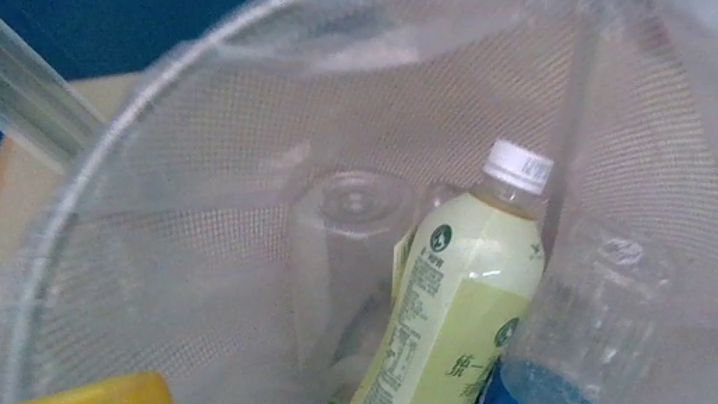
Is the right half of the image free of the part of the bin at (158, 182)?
Yes.

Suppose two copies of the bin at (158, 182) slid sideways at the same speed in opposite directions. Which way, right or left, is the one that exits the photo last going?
Right.

